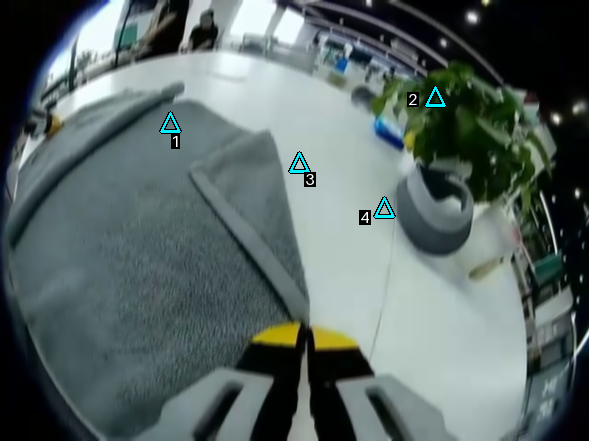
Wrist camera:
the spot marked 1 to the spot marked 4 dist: 0.299 meters
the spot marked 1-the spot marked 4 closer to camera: the spot marked 1
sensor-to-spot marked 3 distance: 0.231 meters
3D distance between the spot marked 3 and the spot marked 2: 0.260 meters
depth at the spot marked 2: 0.206 meters
